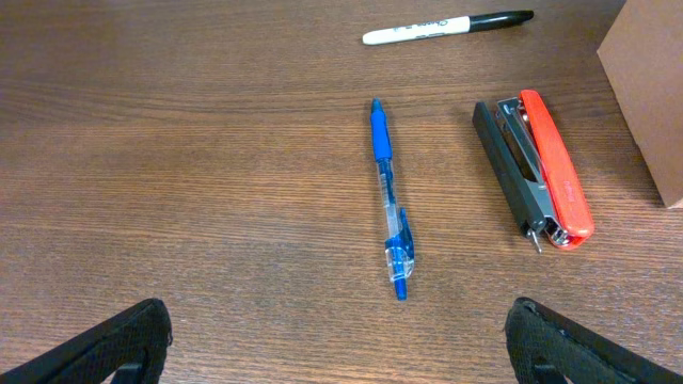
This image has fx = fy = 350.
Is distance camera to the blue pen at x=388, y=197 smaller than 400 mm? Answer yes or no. Yes
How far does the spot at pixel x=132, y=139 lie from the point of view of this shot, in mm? 282 mm
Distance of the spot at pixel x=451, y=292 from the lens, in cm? 19 cm
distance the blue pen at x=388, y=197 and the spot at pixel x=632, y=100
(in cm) 17 cm
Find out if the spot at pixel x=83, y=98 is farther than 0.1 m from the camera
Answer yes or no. Yes
